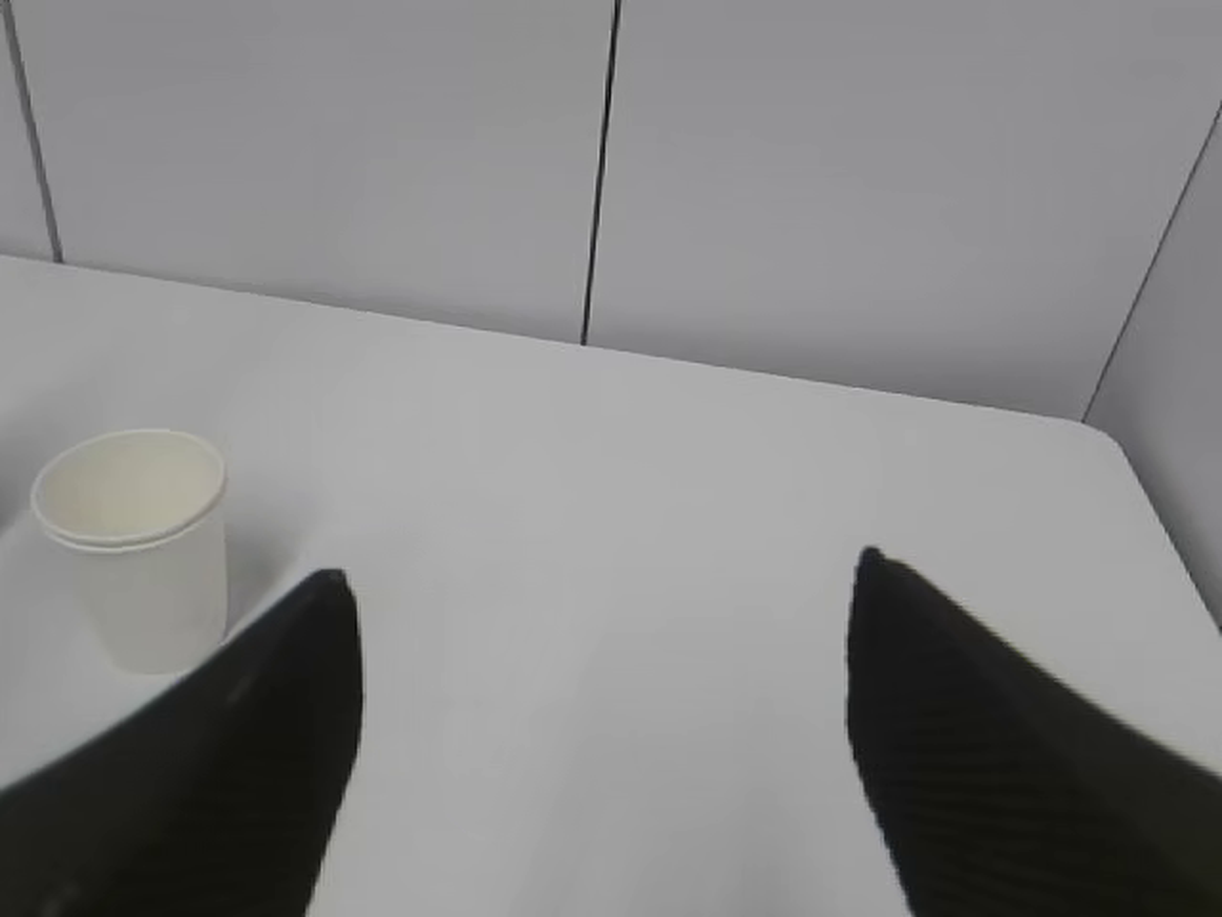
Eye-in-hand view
the paper cup range from camera (metres): 0.418
the paper cup longest dimension (metres): 0.102
